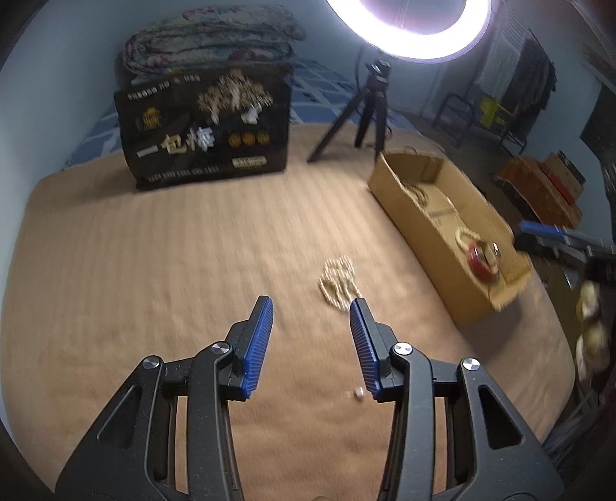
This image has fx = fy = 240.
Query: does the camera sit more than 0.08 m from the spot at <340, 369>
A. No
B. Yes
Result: B. Yes
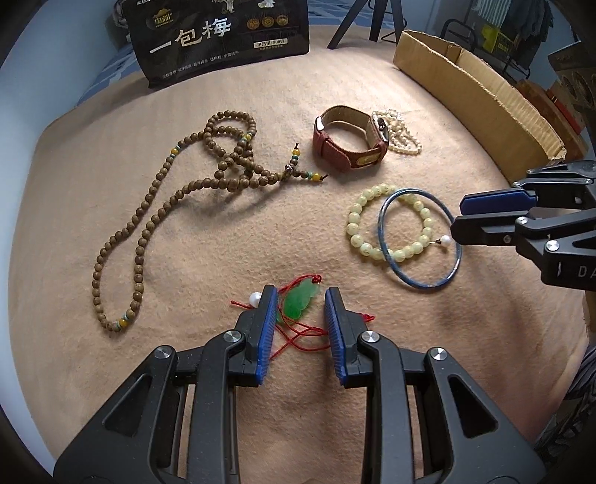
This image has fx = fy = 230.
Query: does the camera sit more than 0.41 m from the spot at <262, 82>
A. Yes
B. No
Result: B. No
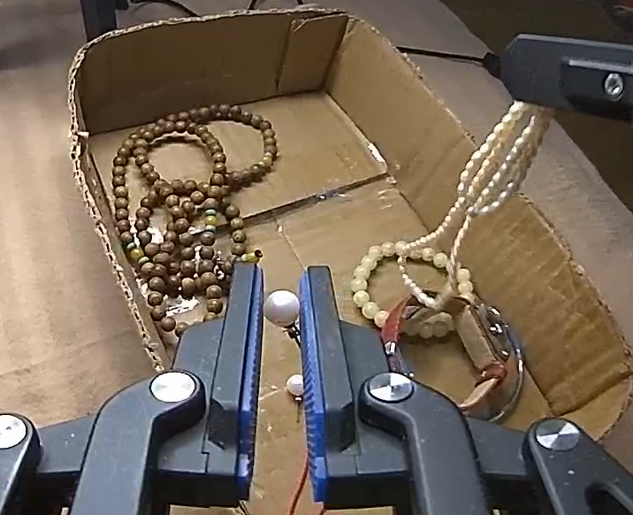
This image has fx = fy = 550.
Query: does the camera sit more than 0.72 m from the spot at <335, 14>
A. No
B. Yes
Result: A. No
